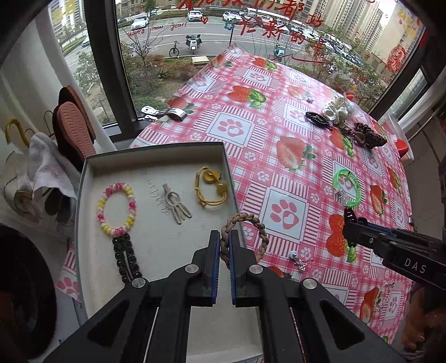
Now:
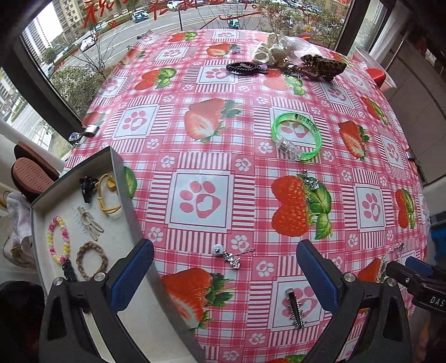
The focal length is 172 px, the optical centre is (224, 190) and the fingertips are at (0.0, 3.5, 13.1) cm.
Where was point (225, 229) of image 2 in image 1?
[299, 241]
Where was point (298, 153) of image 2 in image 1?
[346, 201]
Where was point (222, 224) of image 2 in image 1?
[297, 237]
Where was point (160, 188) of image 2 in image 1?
[255, 196]
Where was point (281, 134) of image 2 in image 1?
[339, 184]
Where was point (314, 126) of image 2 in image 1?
[357, 184]
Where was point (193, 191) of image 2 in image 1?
[281, 206]
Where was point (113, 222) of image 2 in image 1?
[205, 212]
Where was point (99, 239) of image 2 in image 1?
[183, 223]
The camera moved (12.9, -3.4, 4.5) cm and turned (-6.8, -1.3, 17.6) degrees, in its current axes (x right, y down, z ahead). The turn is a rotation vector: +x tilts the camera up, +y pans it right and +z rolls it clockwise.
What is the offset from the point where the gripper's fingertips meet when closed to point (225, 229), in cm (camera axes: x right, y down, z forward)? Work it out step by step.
In image 1: (299, 241)
Lens distortion: too large to triangulate
Depth: about 19.1 cm
Right of the camera = (x - centre x) * depth / focal length = (225 - 224) * 19.1 / 172 = 0.1 cm
Down from the camera = (y - centre y) * depth / focal length = (229 - 190) * 19.1 / 172 = 4.3 cm
Offset = (right, down, depth) - fingertips = (0.1, 4.3, 19.1) - (0.0, 3.5, 13.1) = (0.1, 0.8, 6.0) cm
Is that point where the fingertips would close? no
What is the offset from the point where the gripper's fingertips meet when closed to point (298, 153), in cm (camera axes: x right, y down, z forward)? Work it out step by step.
In image 1: (346, 201)
Lens distortion: too large to triangulate
Depth: about 20.7 cm
Right of the camera: about 9.6 cm
Down from the camera: about -4.8 cm
Offset = (right, down, depth) - fingertips = (9.6, -4.8, 20.7) - (0.0, 3.5, 13.1) = (9.6, -8.3, 7.6) cm
Is that point where the fingertips would close? no
